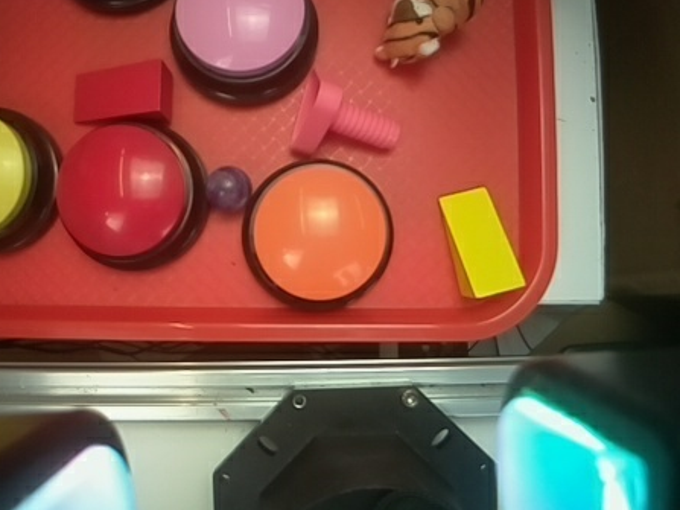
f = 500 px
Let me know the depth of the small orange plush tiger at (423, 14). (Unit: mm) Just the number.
280
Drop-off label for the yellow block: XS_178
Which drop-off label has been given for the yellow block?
The yellow block's drop-off label is XS_178.
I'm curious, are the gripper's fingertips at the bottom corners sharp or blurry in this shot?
Quite blurry
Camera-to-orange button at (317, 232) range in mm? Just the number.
280
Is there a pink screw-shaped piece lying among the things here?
Yes, there is
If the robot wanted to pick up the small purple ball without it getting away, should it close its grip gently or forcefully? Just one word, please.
Gently
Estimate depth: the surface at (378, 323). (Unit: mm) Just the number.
299
